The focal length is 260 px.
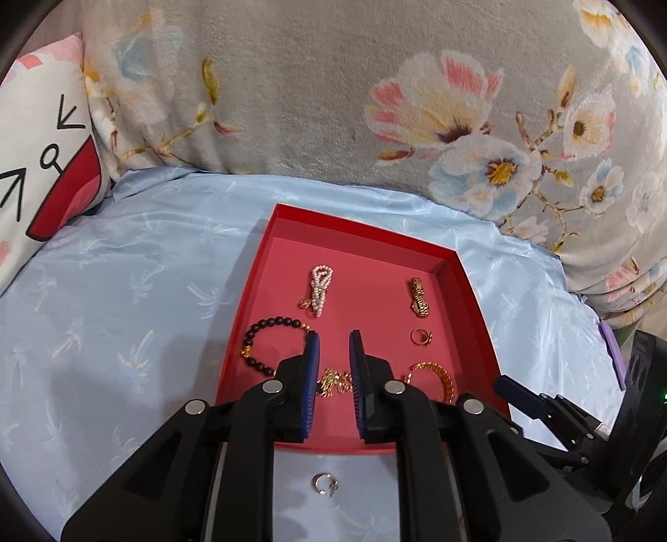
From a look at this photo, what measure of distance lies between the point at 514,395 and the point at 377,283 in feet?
0.66

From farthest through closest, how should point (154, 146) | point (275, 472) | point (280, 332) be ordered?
1. point (154, 146)
2. point (280, 332)
3. point (275, 472)

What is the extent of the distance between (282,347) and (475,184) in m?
0.41

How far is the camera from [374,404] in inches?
2.86

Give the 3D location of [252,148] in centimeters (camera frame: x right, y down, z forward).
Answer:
(-12.2, -18.3, 34.0)

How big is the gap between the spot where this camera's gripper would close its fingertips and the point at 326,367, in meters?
0.10

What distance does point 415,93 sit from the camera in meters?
0.27

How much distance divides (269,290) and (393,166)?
274 mm

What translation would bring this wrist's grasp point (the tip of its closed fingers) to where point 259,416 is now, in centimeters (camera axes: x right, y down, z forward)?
(-2.0, 0.6, -6.9)

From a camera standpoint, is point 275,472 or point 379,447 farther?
point 379,447

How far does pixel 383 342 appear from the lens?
0.25 meters

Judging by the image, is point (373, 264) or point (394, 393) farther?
point (373, 264)

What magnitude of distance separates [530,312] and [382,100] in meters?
0.40

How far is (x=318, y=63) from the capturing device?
0.24m

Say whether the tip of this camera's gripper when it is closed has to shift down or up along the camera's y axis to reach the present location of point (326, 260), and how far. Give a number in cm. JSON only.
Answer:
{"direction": "up", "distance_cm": 4.7}

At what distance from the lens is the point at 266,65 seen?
0.24 meters

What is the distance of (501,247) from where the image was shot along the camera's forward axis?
435 millimetres

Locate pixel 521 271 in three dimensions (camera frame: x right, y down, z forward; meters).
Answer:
(0.362, 0.001, 0.399)

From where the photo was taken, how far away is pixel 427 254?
1.073 feet

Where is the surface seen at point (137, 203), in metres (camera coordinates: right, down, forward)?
(-0.268, -0.091, 0.267)

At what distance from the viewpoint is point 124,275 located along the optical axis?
0.21m

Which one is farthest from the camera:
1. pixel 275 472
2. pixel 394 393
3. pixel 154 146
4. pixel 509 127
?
pixel 154 146

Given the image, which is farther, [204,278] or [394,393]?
[204,278]

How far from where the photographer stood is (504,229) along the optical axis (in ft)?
1.57

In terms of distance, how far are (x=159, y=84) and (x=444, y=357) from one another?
20.38 inches

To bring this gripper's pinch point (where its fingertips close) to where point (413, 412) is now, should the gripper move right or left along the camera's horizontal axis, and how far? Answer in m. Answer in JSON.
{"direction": "right", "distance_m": 0.024}

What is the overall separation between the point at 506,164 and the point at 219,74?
466mm
